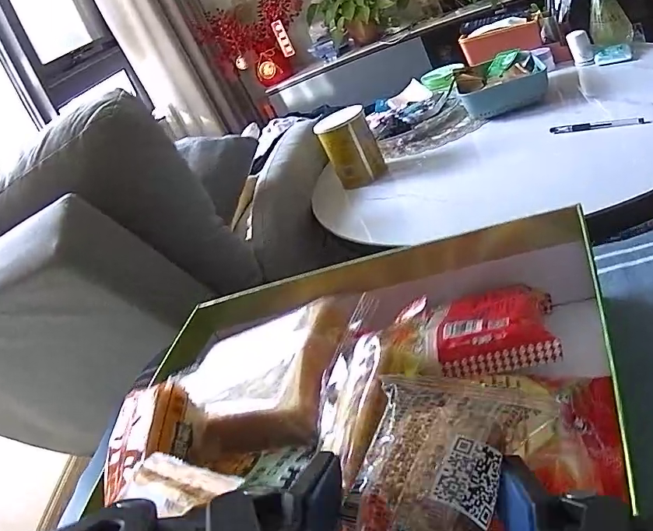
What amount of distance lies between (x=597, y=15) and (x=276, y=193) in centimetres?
70.7

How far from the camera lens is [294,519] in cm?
9.4

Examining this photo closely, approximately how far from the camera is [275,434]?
0.918ft

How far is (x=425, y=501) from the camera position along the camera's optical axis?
11.7 cm

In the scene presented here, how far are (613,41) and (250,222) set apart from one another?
0.758 m

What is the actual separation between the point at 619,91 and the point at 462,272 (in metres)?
0.683

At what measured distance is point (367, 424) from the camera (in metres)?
0.222

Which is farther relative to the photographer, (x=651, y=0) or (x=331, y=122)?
(x=651, y=0)

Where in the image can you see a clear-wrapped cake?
[435, 480]

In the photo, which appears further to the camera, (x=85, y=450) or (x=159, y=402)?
(x=85, y=450)

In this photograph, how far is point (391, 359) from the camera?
9.51 inches

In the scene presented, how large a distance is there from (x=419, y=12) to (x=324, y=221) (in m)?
1.674

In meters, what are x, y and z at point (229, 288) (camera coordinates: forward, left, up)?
(0.724, 0.122, -0.027)

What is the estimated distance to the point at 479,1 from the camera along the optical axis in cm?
208.3

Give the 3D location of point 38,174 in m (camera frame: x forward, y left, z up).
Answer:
(0.558, 0.308, 0.101)

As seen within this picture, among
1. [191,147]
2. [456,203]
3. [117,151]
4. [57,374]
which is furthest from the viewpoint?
[191,147]

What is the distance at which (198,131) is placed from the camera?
87.87 inches

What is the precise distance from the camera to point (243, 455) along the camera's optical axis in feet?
0.955
